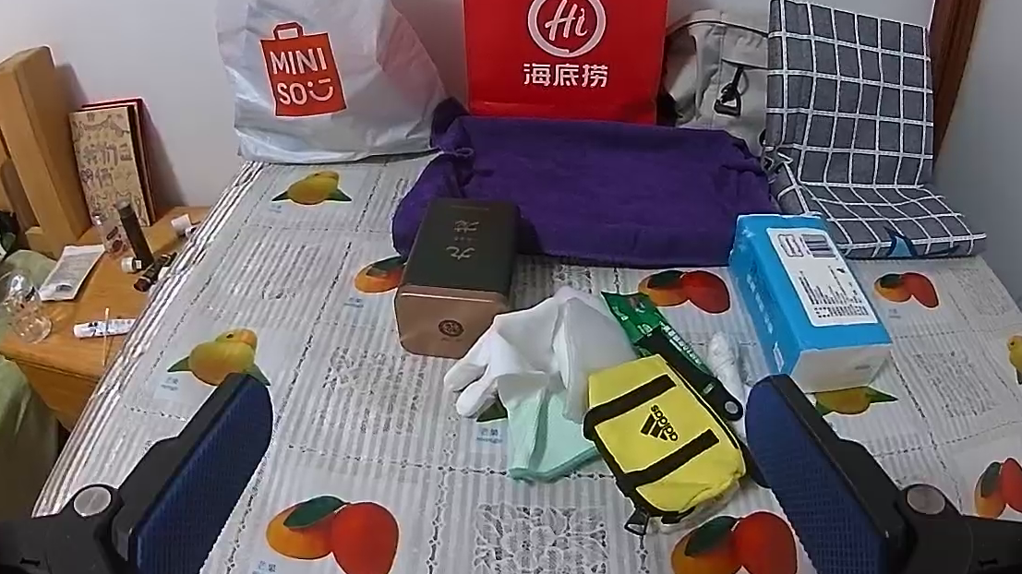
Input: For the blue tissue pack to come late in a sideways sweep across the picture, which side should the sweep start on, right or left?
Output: Left
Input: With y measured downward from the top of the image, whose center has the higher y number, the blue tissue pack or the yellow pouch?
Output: The yellow pouch
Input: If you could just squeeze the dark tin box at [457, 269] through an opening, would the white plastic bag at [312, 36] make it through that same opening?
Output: No
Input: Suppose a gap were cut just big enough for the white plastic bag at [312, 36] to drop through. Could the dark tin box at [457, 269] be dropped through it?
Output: Yes
